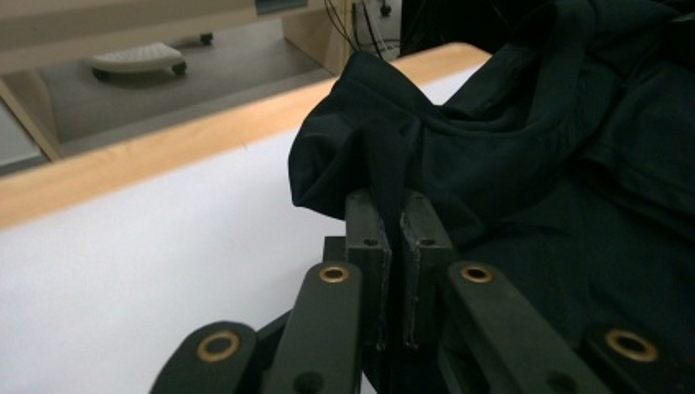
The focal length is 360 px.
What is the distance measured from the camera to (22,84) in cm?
116.1

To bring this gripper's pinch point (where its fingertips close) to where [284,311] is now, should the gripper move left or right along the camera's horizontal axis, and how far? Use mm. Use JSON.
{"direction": "left", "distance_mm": 48}

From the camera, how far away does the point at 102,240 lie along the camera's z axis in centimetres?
24.9

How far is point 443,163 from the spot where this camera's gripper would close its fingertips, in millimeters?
71

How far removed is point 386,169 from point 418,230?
0.069 ft

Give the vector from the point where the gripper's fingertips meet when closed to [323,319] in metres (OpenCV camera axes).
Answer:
(-0.014, 0.013, -0.055)

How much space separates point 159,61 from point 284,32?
67.9 cm

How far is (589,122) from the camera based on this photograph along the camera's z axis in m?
0.186

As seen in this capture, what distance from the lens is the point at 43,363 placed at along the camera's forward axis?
0.192 meters

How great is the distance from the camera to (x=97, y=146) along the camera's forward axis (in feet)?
4.175

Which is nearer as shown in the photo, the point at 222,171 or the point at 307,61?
the point at 222,171

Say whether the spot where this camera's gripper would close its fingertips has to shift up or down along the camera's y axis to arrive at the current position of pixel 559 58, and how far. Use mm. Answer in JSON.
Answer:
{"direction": "up", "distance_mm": 81}

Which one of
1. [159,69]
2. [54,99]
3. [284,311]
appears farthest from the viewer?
[159,69]

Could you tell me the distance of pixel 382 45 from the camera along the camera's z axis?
73.26 inches

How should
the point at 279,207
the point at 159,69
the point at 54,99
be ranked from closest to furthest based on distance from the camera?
the point at 279,207 → the point at 54,99 → the point at 159,69

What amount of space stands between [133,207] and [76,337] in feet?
0.330

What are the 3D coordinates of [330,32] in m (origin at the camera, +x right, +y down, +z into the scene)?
(-0.080, -0.732, 1.574)

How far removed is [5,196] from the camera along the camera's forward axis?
30.3 centimetres

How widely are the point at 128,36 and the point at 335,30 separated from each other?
2.622ft

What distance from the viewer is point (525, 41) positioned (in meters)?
0.208

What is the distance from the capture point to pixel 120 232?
25.5cm

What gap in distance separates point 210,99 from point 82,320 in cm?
144.4

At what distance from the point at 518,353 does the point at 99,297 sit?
0.250 metres

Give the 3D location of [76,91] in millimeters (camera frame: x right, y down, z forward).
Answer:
(-1169, -455, 1515)

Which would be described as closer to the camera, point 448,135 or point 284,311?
point 448,135

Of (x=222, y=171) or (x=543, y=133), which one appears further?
(x=222, y=171)

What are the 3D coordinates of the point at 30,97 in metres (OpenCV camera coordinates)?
(-1.063, -0.332, 1.180)
